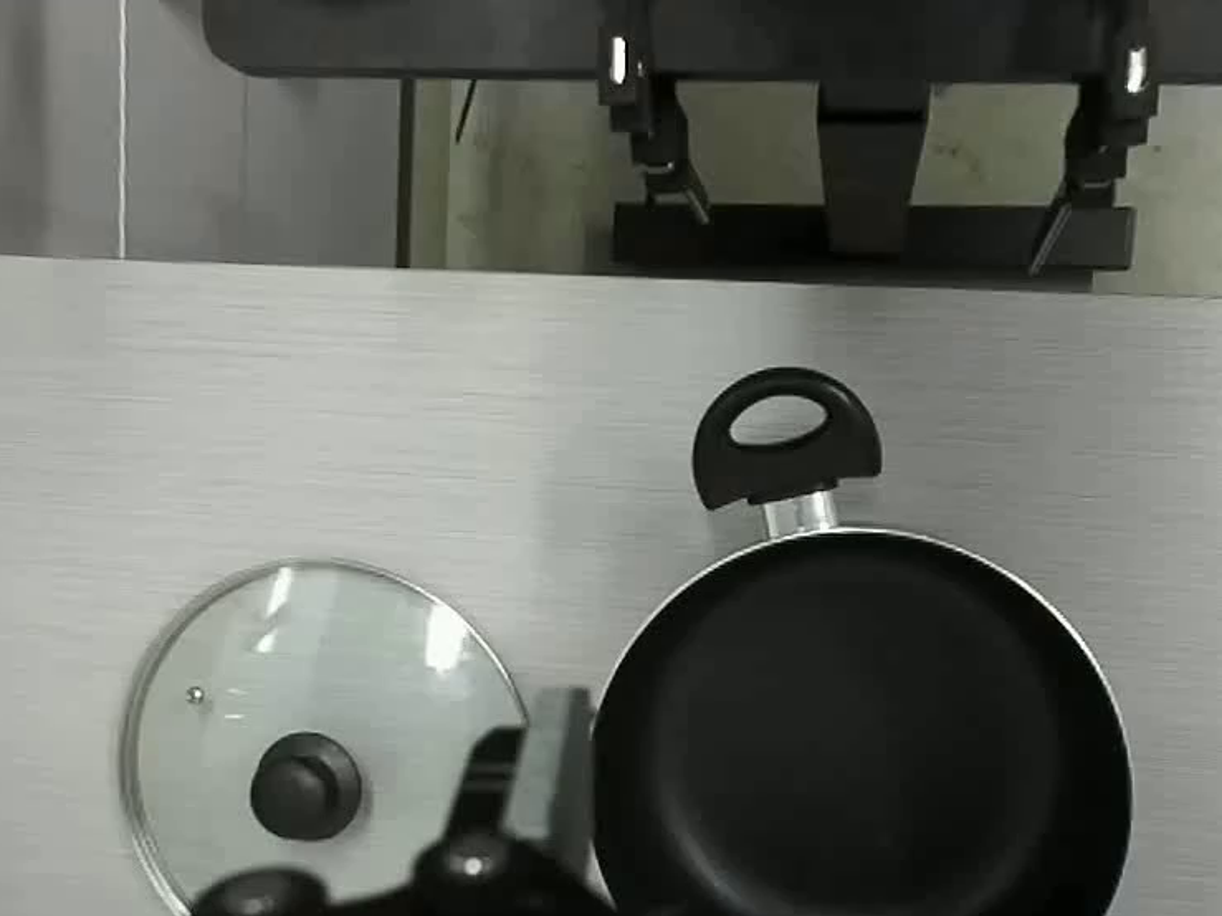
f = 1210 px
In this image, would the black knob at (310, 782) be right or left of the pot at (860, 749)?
left
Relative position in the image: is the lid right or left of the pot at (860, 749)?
left
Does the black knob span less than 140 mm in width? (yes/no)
yes
